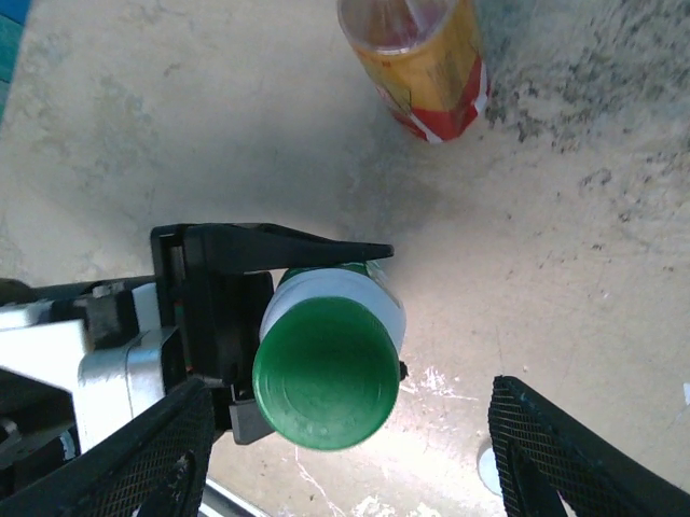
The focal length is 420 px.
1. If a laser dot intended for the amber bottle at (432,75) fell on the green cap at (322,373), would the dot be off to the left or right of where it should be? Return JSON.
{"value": "left"}
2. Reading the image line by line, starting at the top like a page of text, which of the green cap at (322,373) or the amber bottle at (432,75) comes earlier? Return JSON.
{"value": "the amber bottle"}
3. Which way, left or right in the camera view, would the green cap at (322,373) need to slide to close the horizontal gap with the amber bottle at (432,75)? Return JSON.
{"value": "right"}
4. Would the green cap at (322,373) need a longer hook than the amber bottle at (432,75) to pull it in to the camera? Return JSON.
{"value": "no"}
